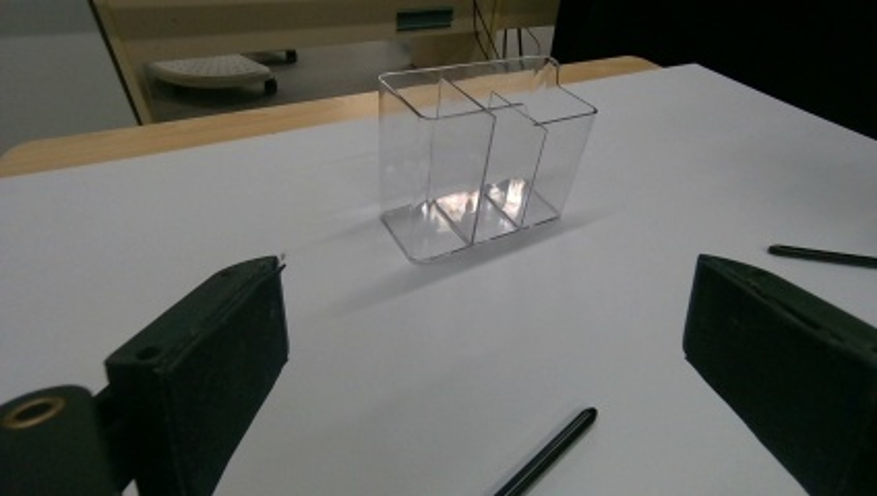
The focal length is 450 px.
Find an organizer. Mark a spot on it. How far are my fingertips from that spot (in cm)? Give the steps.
Where the fingertips would meet: pixel (480, 273), depth ≈ 11.2 cm
Organizer: pixel (485, 127), depth ≈ 24.0 cm
Forward = object depth - fingertip depth = 24.0 - 11.2 = 12.8 cm
Right of the fingertips ≈ 1.5 cm
Down from the fingertips ≈ -7.1 cm
Total distance = sqrt(forward^2 + right^2 + down^2) = sqrt(12.8^2 + 1.5^2 + (-7.1)^2) = 14.7 cm
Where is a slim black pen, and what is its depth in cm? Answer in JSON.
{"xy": [536, 470], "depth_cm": 19.4}
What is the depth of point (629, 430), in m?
0.214
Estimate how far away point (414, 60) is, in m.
2.137
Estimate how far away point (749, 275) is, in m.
0.081
